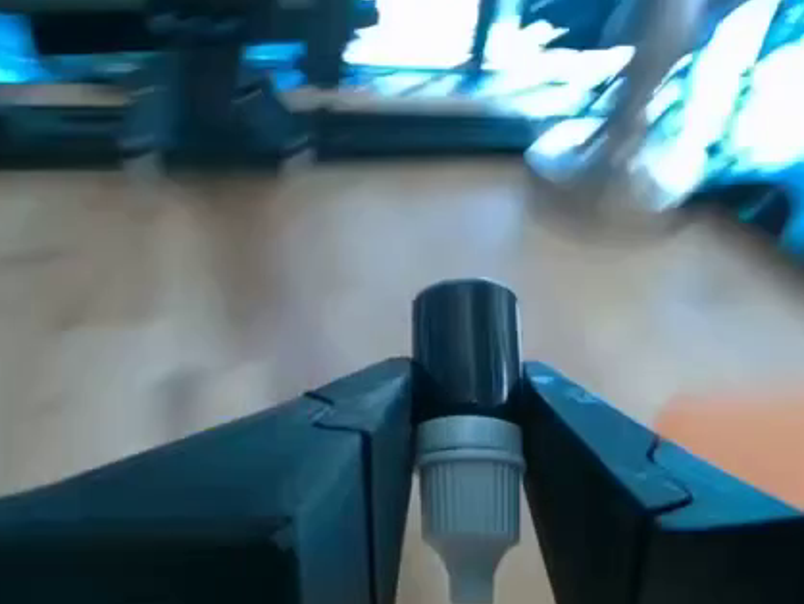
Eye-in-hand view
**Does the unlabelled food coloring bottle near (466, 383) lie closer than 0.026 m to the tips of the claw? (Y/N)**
Y.

